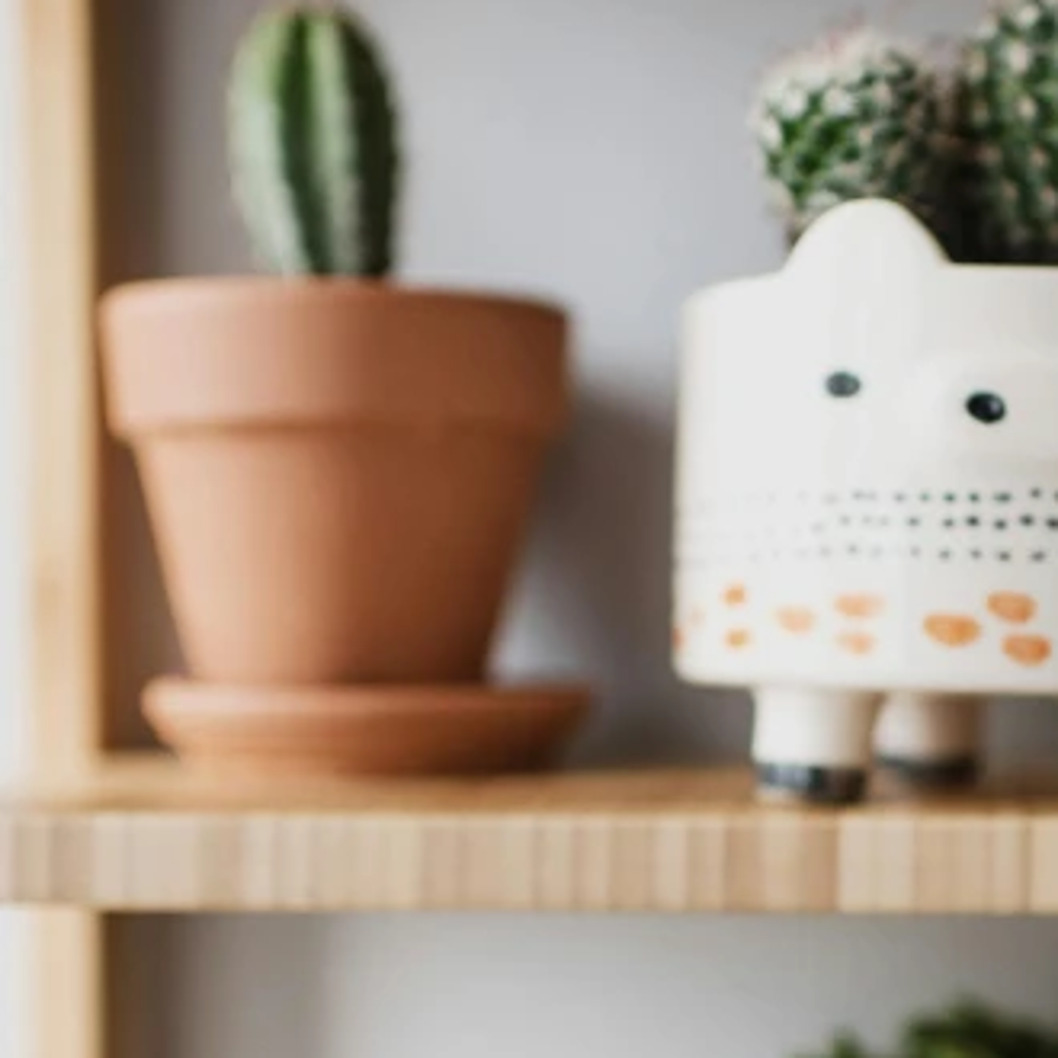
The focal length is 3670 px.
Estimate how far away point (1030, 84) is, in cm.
64.0
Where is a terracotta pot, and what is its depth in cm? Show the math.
Pixel: (335, 469)
Edge pixels: (104, 347), (511, 562)
Apparent size = √((511 - 104)² + (562 - 347)²) = 460 px
Real size ≈ 8.6 cm
Distance = focal length · real size / apparent size = 3670 · 8.6 / 460 = 68.6 cm
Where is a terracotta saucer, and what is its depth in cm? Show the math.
Pixel: (363, 726)
Edge pixels: (145, 716), (578, 726)
Apparent size = √((578 - 145)² + (726 - 716)²) = 433 px
Real size ≈ 8.0 cm
Distance = focal length · real size / apparent size = 3670 · 8.0 / 433 = 67.8 cm
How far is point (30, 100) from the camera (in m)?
0.759
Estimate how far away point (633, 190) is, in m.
0.772
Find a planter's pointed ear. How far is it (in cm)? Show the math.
Pixel: (864, 245)
Edge pixels: (793, 251), (937, 242)
Apparent size = √((937 - 793)² + (251 - 242)²) = 144 px
Real size ≈ 2.5 cm
Distance = focal length · real size / apparent size = 3670 · 2.5 / 144 = 63.7 cm
